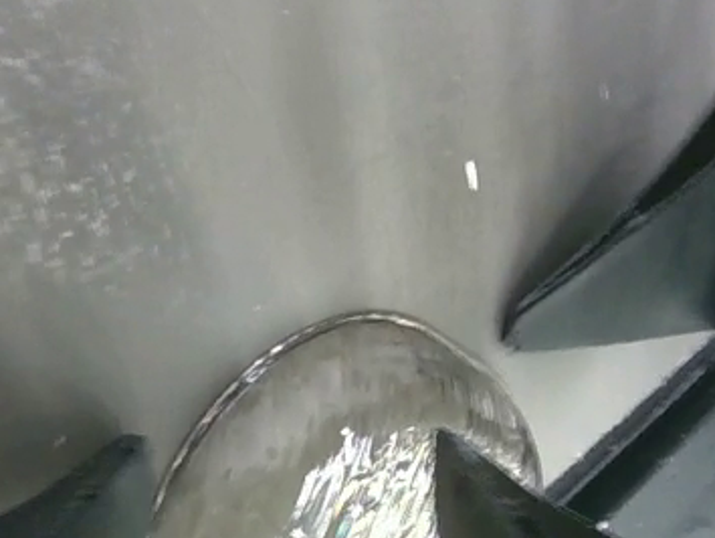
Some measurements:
Query: I'm wondering how far the spot at pixel (x=683, y=25) is from the spot at pixel (x=338, y=433).
(A) 11.8 cm
(B) 17.7 cm
Result: (B)
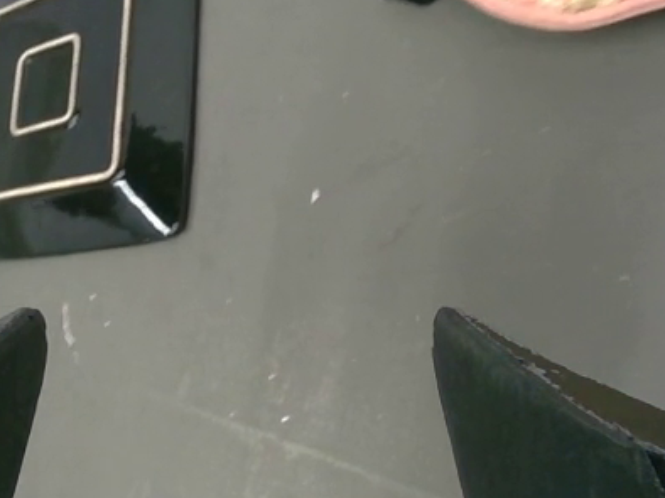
Query: I'm wondering how far the spot at pixel (x=416, y=191) is from the spot at pixel (x=473, y=12).
(A) 4.8 cm
(B) 8.5 cm
(C) 14.8 cm
(D) 2.8 cm
Result: (B)
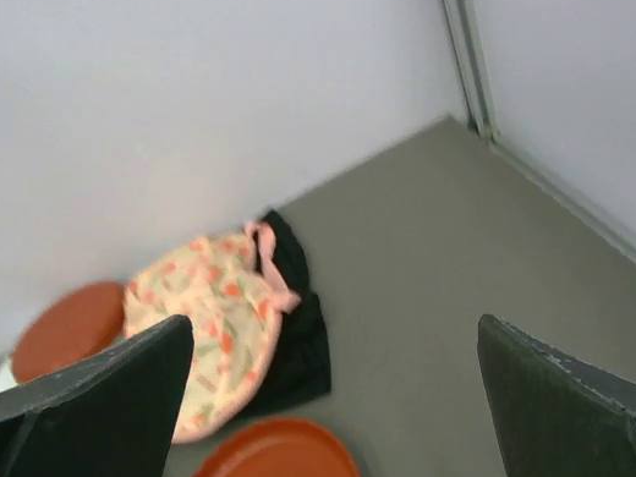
Query: I'm wondering how far the spot at pixel (x=476, y=217) is from the spot at pixel (x=467, y=278).
(A) 8.7 cm
(B) 4.1 cm
(C) 1.9 cm
Result: (A)
